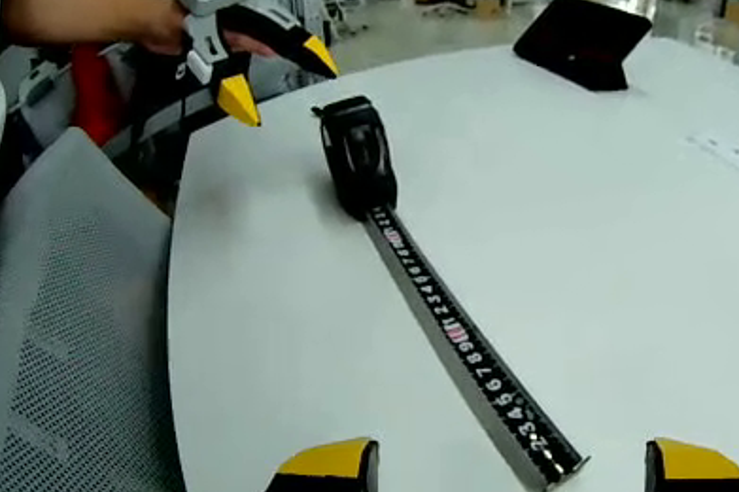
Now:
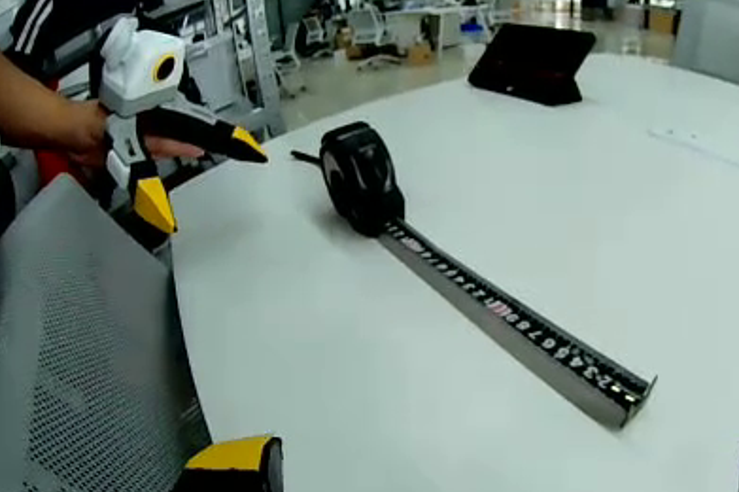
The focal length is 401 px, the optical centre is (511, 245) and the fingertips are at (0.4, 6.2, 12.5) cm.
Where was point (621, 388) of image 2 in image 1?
[553, 456]
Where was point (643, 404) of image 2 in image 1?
[571, 476]
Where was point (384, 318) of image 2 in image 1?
[346, 317]
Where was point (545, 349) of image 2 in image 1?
[487, 391]
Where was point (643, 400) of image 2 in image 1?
[572, 472]
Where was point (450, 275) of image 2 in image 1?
[420, 282]
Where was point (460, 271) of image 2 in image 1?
[431, 279]
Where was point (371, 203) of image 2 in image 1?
[359, 187]
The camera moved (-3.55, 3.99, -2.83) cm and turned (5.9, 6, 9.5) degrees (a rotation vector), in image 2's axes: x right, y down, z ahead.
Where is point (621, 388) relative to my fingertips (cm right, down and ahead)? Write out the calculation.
Same point in image 1: (553, 456)
Lens distortion: too large to triangulate
Depth by eye: about 18.7 cm
Right of the camera: about 5.5 cm
Down from the camera: about 7.2 cm
From the fingertips = (right, down, depth) - fingertips = (5.5, 7.2, 18.7) - (0.4, 6.2, 12.5) = (5.1, 1.0, 6.2) cm
Between the fingers? no
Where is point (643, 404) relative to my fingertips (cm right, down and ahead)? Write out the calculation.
Same point in image 1: (571, 476)
Lens distortion: too large to triangulate
Depth by eye: about 18.6 cm
Right of the camera: about 6.7 cm
Down from the camera: about 8.1 cm
From the fingertips = (right, down, depth) - fingertips = (6.7, 8.1, 18.6) - (0.4, 6.2, 12.5) = (6.3, 1.9, 6.1) cm
Between the fingers? no
